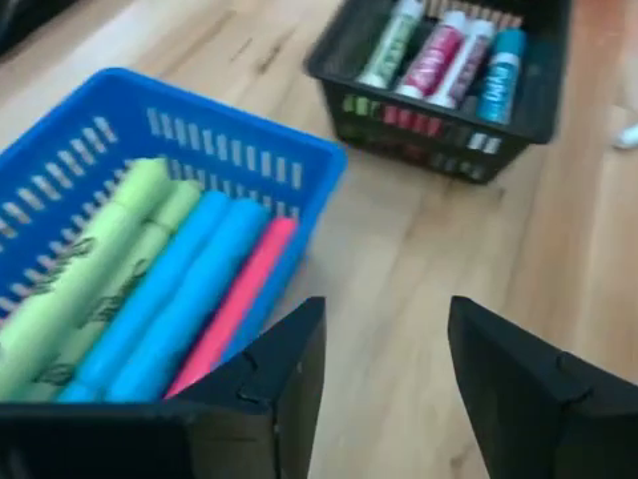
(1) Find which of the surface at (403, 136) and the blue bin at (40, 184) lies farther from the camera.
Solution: surface at (403, 136)
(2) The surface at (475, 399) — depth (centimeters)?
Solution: 8.7
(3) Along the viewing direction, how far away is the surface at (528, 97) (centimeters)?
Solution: 20.9
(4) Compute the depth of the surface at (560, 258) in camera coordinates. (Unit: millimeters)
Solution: 202
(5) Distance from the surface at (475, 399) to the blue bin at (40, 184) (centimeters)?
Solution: 17.3
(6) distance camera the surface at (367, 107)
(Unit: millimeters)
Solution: 200
